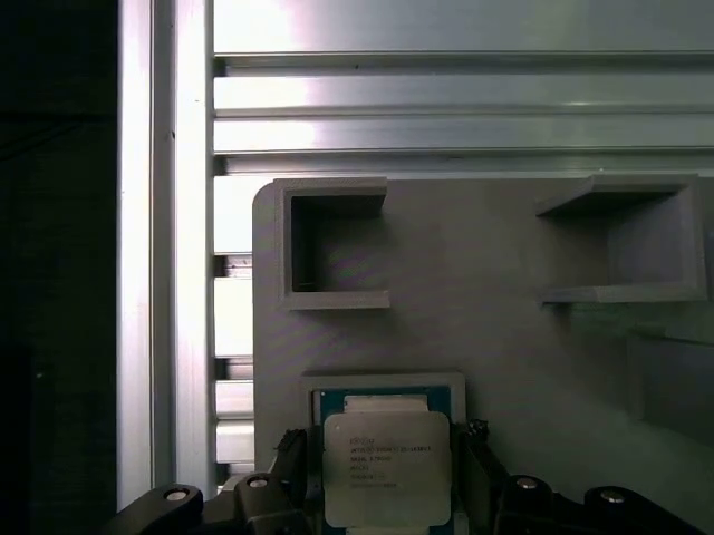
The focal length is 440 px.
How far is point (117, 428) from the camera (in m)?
0.17
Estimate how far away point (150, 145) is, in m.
0.17
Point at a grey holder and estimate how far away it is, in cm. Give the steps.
Position in the image: (640, 223)
Opposite edges: (619, 176), (622, 300)
Apparent size = √((622 - 619)² + (300 - 176)²) = 124 px
Physical size ≈ 3.8 cm
Depth = focal length · physical size / apparent size = 440 · 3.8 / 124 = 13.5 cm
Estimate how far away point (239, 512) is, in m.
0.10
